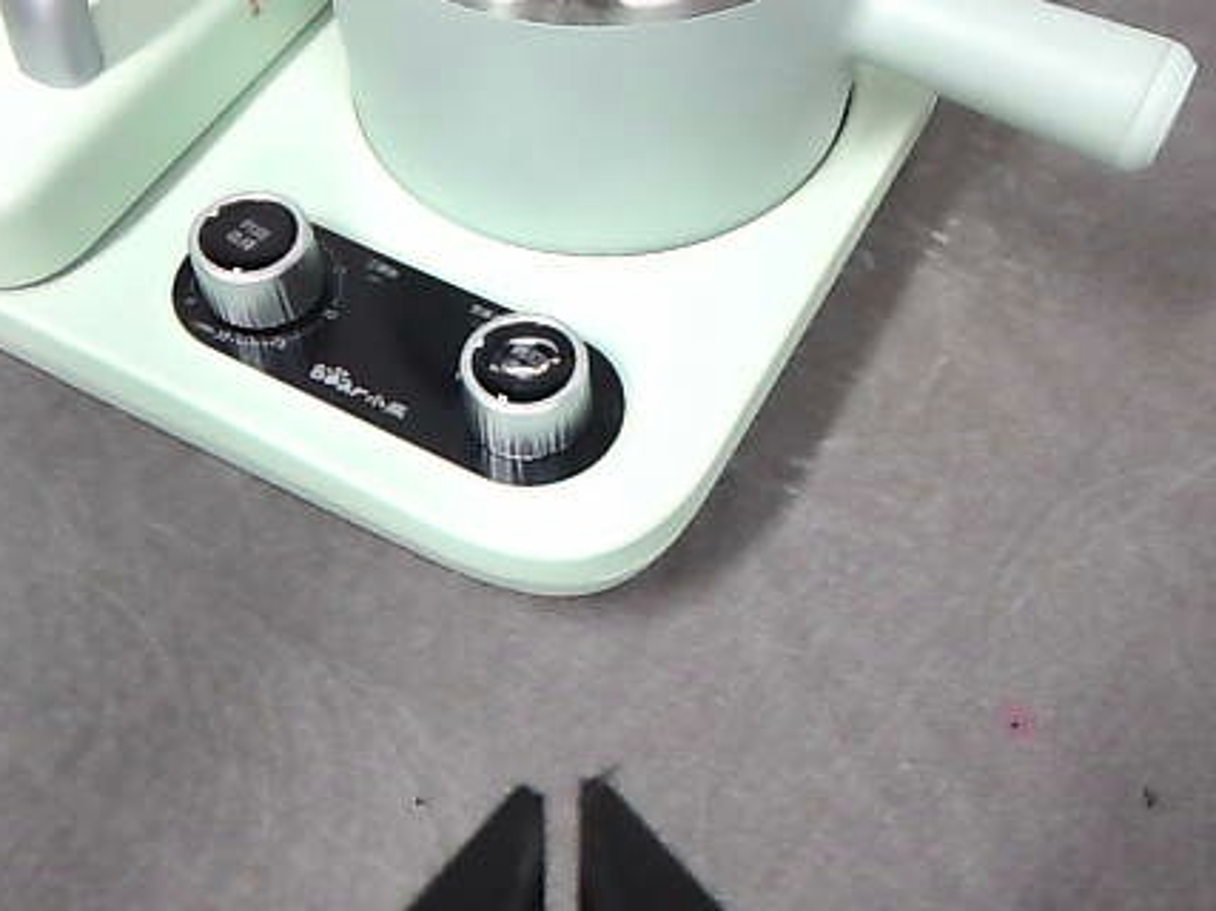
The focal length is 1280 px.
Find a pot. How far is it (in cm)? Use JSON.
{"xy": [573, 103], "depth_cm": 31.7}
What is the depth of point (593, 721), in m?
0.351
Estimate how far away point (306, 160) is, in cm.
38.5
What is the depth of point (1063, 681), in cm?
35.5
